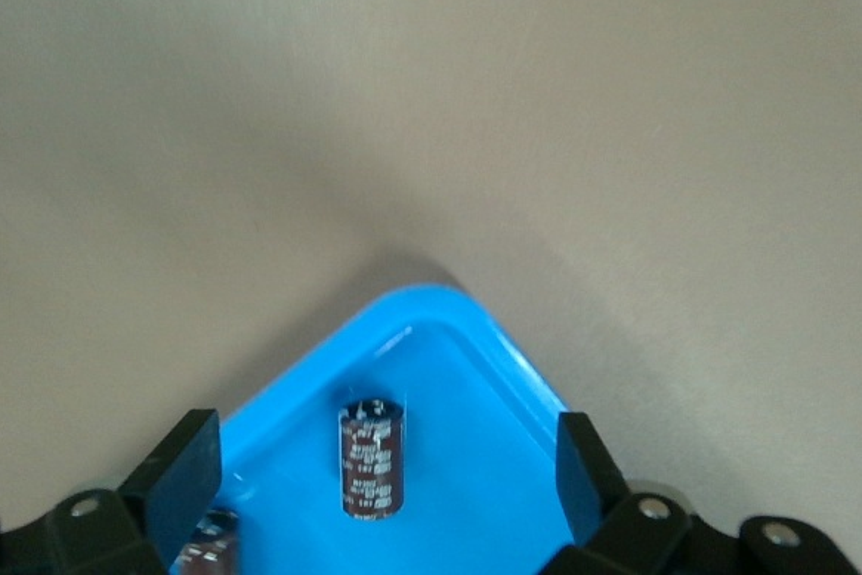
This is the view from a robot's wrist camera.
Operator: Looking through the gripper camera, what's the vertical distance between the gripper's aim line and the dark capacitor located at [370, 456]? A rough figure will do. Tell me briefly.
Robot: Go 4 centimetres down.
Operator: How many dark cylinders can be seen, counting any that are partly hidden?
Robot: Two
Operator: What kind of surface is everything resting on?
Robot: A plain beige-grey surface
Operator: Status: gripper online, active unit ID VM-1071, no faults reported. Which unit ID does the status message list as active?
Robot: VM-1071
Operator: Is the dark capacitor located at [370, 456] on the left or right of the gripper as seen in the photo? Tell me briefly.
Robot: Left, as far as I can tell.
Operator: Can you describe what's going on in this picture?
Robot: A bright blue tray with rounded corners sits on a plain beige-grey surface. Inside it are dark brown cylindrical parts with pale printing, one in clear view and another partly hidden at the lower left. Two black gripper fingers reach in from the bottom corners, one on each side of the tray.
